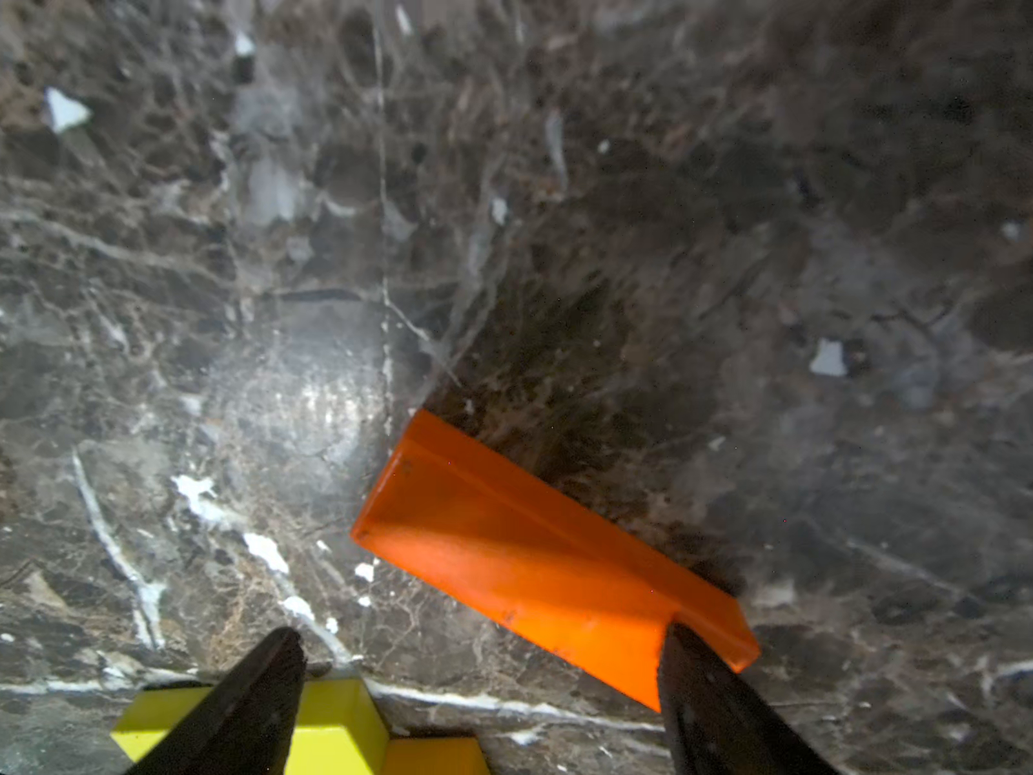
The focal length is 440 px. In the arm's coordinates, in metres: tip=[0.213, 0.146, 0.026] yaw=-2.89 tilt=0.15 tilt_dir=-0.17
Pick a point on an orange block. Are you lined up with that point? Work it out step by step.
Orange block: at (527, 558)
Going straight down, the gripper lands at: (477, 625)
Error right in the picture ≈ 0.011 m
Error up in the picture ≈ 0.019 m
Picture right, in the arm's axes = (cos(yaw), sin(yaw)) = (cos(-2.89), sin(-2.89)) = (-0.969, -0.249)
Picture up, in the arm's axes = (-sin(yaw), cos(yaw)) = (0.249, -0.969)
Move = error right · picture right + error up · picture up = 0.011 · (-0.969, -0.249) + 0.019 · (0.249, -0.969) = (-0.006, -0.021) m
Goal = tip + move = (0.213, 0.146) + (-0.006, -0.021) = (0.207, 0.125) m
Length of the move = √((-0.006)² + (-0.021)²) = 0.022 m
Lined up (within 0.02 m)? 0.022 ≥ 0.02, so no
